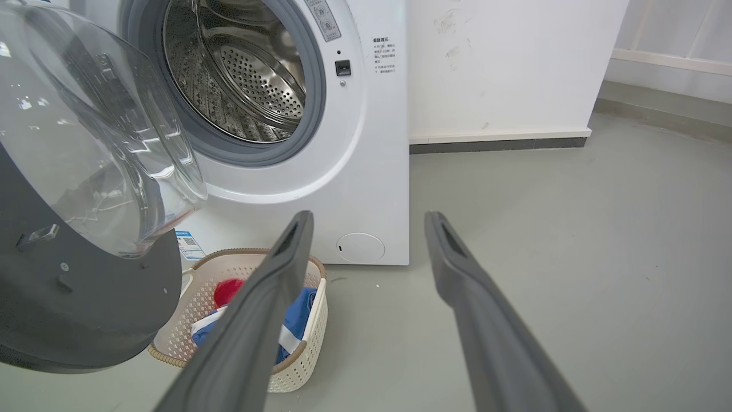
### If you measured from the camera, would the point at (397, 391) or the point at (350, 248) be closer?
The point at (397, 391) is the nearer one.

### Would you say the point at (644, 263) is behind the point at (564, 359), depth-wise, from the camera's view?
Yes

### From the viewpoint of this shot, is the point at (624, 104) under 570 millimeters away?
No

### i need the depth for the point at (218, 227)
[mm]
The camera is 664 millimeters from the point at (218, 227).

